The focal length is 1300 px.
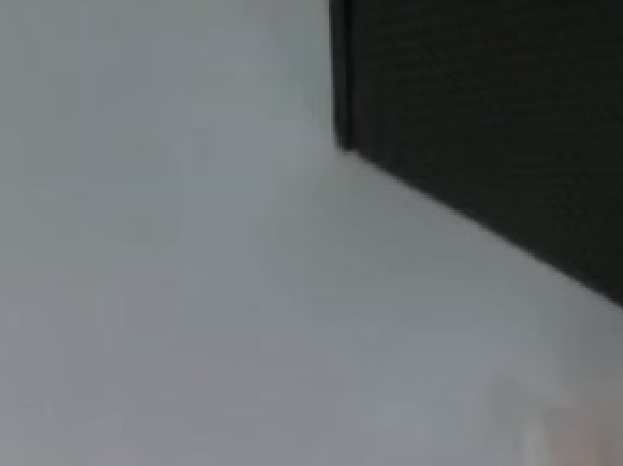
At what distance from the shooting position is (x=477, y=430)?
0.21 m

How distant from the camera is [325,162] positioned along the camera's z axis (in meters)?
0.22

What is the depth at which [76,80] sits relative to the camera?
227mm

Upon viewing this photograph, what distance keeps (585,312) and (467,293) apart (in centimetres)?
1.9

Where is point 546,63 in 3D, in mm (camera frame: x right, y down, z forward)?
(26, -19, 145)

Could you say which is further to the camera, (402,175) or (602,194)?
(402,175)

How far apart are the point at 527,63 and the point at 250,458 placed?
90 mm

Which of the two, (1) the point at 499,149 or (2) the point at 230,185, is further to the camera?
(2) the point at 230,185

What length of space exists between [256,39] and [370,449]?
73 mm

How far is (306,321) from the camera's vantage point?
0.707 ft

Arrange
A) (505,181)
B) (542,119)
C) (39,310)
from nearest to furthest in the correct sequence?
(542,119) < (505,181) < (39,310)

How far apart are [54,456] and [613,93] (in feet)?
0.37

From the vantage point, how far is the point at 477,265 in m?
0.22

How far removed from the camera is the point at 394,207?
0.22m

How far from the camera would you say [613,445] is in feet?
0.69

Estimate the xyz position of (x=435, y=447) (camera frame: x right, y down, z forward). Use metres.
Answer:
(0.019, 0.034, 0.210)

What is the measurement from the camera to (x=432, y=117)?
182mm

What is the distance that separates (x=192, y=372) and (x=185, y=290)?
0.53 inches

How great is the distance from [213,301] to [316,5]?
0.06 meters

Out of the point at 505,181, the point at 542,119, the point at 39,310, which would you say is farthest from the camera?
the point at 39,310

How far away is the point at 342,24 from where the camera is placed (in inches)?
6.63

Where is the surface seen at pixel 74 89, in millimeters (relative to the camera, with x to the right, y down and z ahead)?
(-42, -25, 227)

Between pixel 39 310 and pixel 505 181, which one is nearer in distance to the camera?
pixel 505 181
